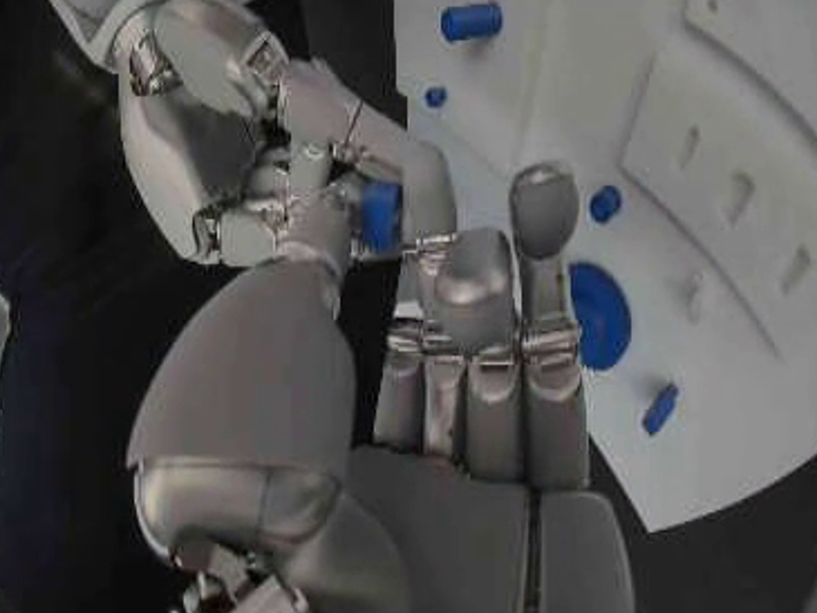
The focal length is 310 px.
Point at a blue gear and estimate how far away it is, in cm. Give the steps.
Position in the image: (600, 316)
Edges: (594, 264), (611, 366)
Apparent size = sqrt((611 - 594)^2 + (366 - 264)^2) = 103 px
Real size ≈ 5.4 cm
Depth = focal length * real size / apparent size = 310 * 5.4 / 103 = 16.3 cm
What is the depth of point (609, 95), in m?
0.116
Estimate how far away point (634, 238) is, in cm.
12.9
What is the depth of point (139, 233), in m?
1.051
